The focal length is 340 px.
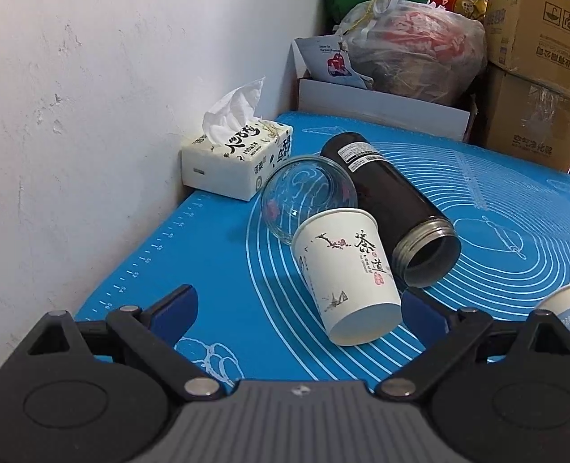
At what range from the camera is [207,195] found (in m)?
0.366

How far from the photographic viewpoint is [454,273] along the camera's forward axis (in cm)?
27.9

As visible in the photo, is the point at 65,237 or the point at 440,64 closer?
the point at 65,237

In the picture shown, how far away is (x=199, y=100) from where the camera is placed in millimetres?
359

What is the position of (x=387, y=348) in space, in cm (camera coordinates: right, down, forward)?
(6.9, 8.2, 21.4)

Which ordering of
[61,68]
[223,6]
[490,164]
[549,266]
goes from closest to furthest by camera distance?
[61,68] → [549,266] → [223,6] → [490,164]

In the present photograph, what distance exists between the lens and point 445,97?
1.940ft

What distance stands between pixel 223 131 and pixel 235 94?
4.5cm

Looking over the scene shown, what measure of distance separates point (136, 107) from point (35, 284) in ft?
0.562

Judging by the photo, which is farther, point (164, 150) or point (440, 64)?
point (440, 64)

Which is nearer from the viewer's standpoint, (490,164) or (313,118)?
(490,164)

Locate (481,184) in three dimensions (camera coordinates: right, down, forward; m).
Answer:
(0.296, -0.068, 0.440)

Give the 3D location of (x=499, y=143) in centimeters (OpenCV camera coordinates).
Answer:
(47.8, -19.0, 61.7)

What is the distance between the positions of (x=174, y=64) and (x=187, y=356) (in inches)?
10.52

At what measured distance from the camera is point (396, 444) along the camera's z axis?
0.045 meters

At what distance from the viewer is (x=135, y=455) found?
0.042 meters

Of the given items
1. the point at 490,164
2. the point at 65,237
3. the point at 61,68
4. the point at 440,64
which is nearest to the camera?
the point at 61,68

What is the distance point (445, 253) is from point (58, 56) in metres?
0.328

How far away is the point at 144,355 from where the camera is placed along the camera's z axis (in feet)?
0.237

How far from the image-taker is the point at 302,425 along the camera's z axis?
0.170 ft

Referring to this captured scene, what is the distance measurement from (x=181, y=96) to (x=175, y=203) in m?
0.119

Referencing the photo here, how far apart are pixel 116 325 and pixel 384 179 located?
10.20 inches

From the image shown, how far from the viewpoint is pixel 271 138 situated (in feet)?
1.231
